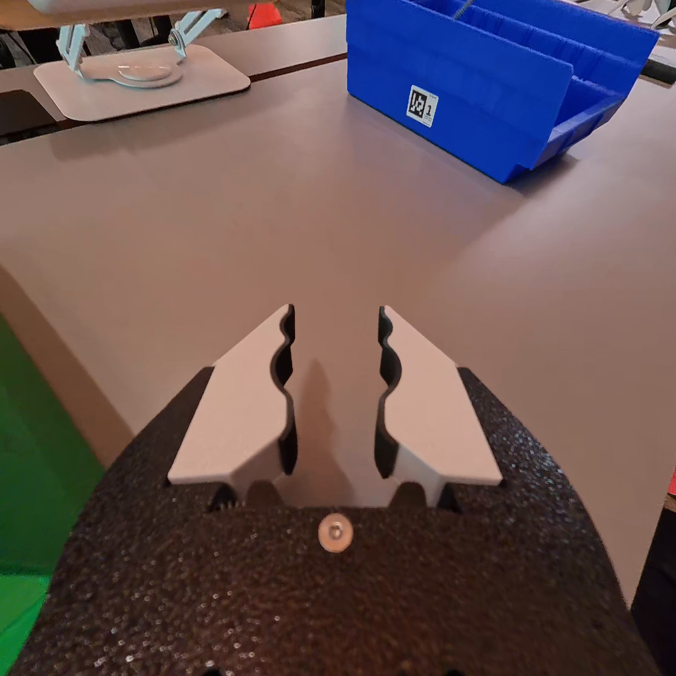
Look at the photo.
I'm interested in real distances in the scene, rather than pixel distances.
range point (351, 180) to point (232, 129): 6.3 inches
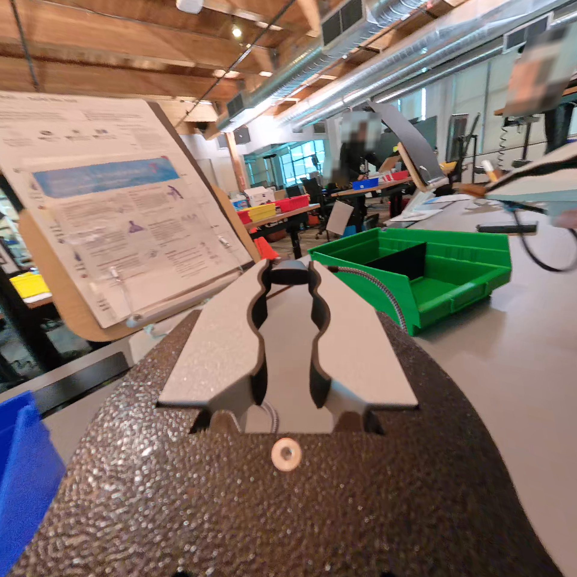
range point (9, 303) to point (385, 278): 33.9 inches
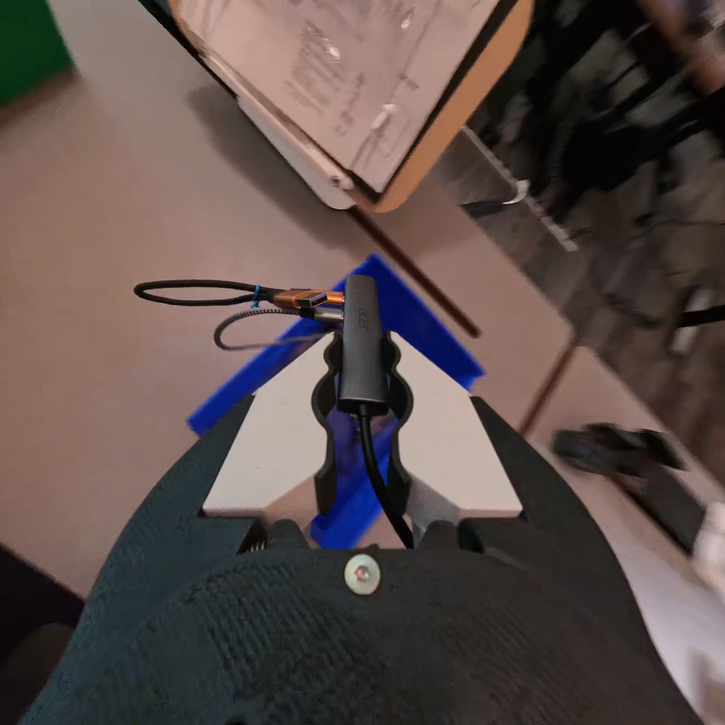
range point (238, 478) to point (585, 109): 100.6 inches
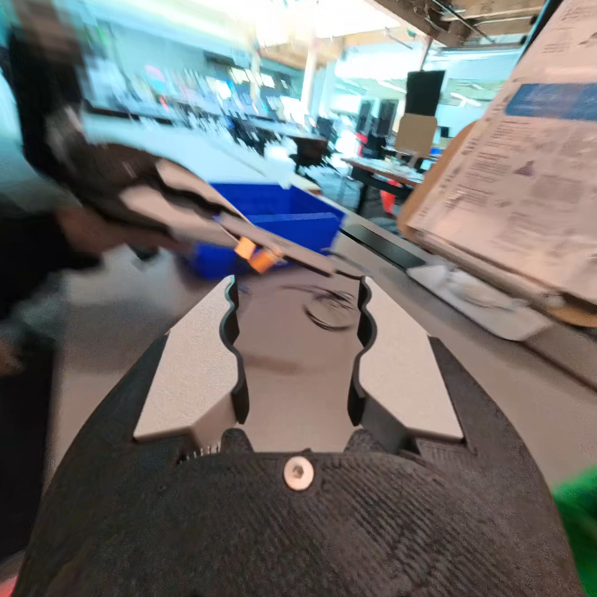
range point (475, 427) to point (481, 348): 16.0 inches
